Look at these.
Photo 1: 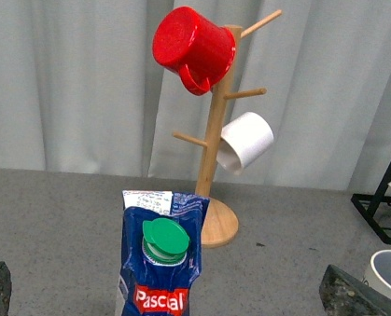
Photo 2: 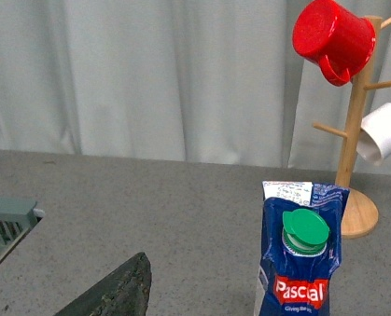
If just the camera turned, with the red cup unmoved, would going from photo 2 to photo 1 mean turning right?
yes
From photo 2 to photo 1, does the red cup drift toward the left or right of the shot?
left
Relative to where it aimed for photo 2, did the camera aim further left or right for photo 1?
right
